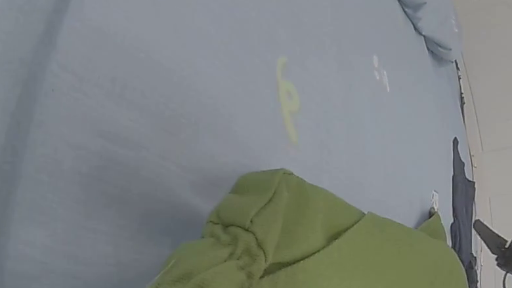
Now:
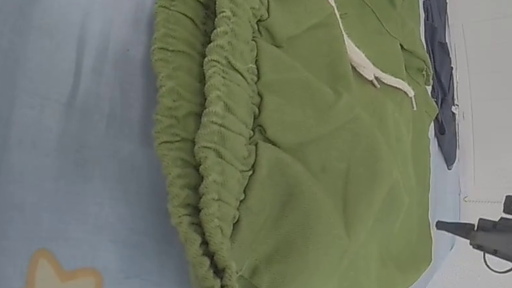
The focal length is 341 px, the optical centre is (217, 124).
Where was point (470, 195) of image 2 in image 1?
out of view
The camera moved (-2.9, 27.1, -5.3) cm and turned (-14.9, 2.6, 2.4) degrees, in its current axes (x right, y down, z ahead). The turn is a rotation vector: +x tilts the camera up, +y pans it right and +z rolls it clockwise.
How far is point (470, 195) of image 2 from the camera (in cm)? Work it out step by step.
In image 1: out of view, so can't triangulate
Estimated depth ~ 81.8 cm
